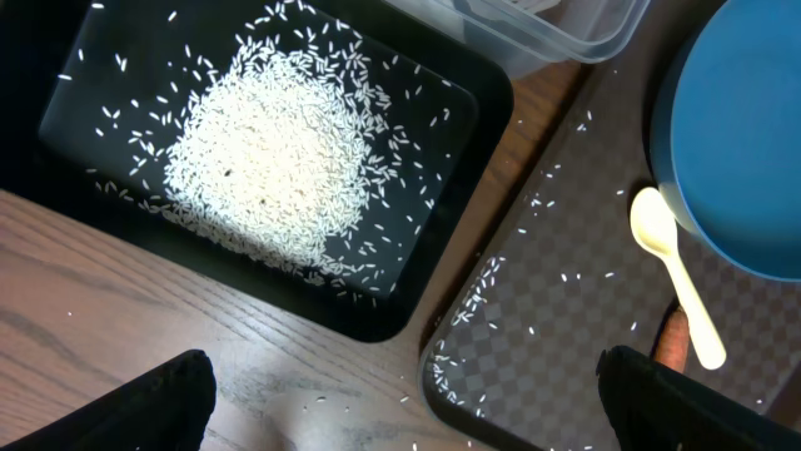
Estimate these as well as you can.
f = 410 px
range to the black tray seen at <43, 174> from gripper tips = 27.7 cm
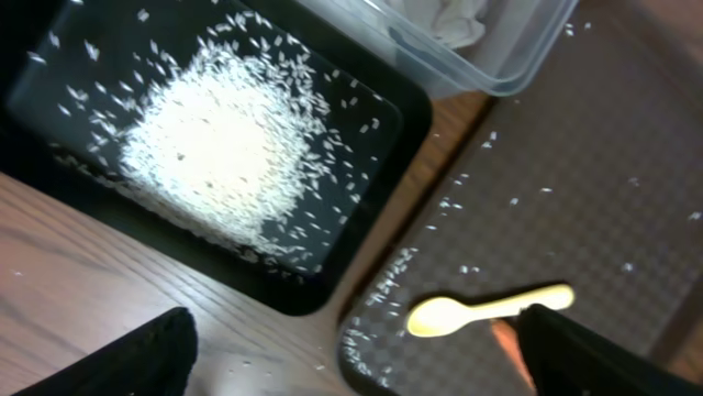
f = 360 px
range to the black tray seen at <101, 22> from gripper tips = 28.0 cm
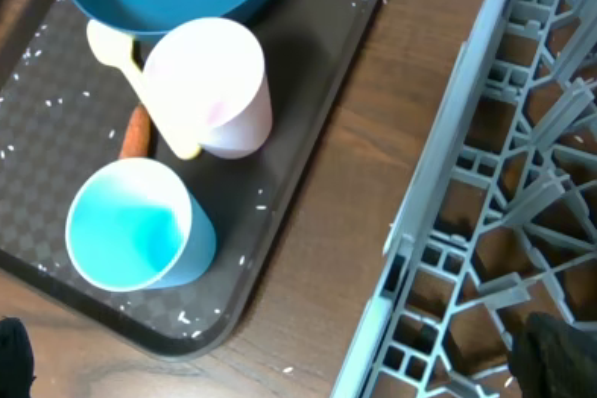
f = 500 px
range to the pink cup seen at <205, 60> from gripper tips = 26.6 cm
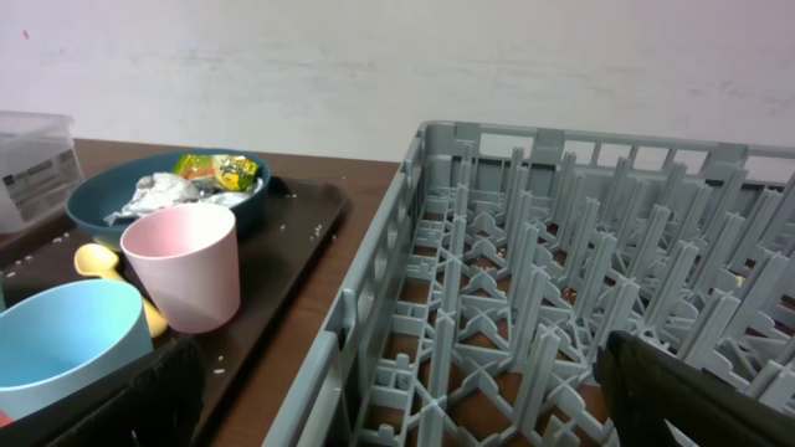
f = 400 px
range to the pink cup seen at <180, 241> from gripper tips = 28.8 cm
